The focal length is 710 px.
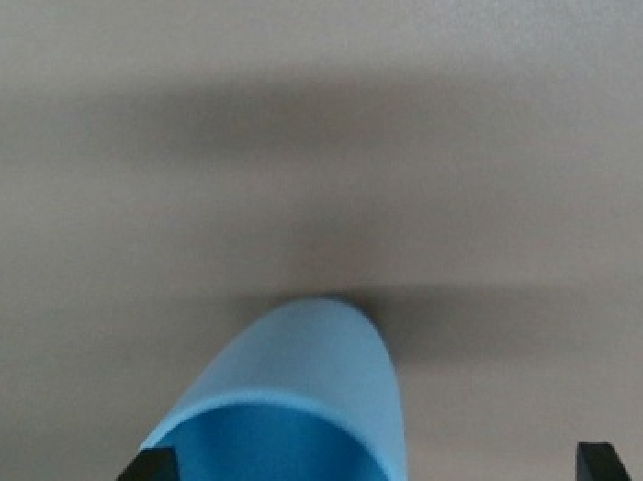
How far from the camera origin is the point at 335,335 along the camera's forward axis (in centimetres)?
24.8

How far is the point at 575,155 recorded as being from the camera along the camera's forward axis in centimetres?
26.1

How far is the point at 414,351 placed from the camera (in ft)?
0.965

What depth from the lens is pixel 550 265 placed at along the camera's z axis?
27.5 centimetres

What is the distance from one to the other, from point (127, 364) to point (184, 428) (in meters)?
0.086

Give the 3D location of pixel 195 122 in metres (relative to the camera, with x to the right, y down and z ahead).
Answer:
(-0.047, -0.046, 0.280)

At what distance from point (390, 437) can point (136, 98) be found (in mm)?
163

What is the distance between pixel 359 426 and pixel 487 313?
115mm

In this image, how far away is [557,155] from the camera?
0.859ft

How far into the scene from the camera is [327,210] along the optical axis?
0.926ft

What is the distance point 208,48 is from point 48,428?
0.590 feet

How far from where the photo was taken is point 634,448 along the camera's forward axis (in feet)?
0.958

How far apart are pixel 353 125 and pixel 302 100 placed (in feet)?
0.071

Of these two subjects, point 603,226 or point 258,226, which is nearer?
point 603,226

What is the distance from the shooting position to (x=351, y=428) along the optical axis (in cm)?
18.7

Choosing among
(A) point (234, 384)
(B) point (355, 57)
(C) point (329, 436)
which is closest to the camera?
(A) point (234, 384)

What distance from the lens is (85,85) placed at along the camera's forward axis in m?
0.283

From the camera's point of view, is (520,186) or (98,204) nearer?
(520,186)

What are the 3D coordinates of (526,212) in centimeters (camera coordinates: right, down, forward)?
(8.0, -1.1, 27.0)

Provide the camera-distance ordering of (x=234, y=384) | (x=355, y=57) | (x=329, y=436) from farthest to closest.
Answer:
(x=329, y=436), (x=355, y=57), (x=234, y=384)

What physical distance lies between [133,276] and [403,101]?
131 millimetres

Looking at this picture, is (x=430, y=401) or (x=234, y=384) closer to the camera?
(x=234, y=384)

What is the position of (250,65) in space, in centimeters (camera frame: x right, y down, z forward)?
(-2.6, -6.6, 27.1)
